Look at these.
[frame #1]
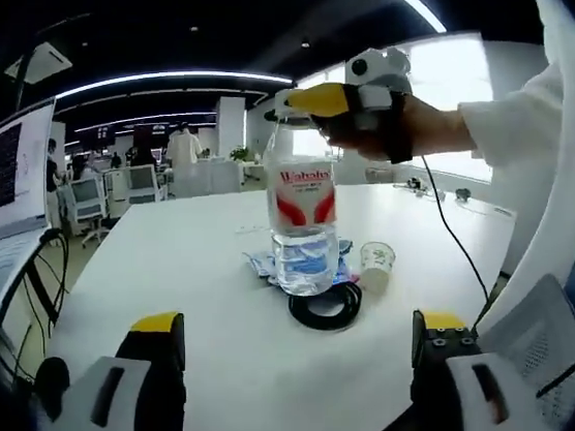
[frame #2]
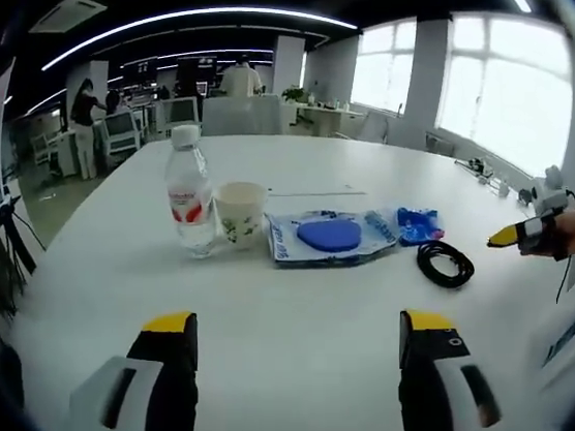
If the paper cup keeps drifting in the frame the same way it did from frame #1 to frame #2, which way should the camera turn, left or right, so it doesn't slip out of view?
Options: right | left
left
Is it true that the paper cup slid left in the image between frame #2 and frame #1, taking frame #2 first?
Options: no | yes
no
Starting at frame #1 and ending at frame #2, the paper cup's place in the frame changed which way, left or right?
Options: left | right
left
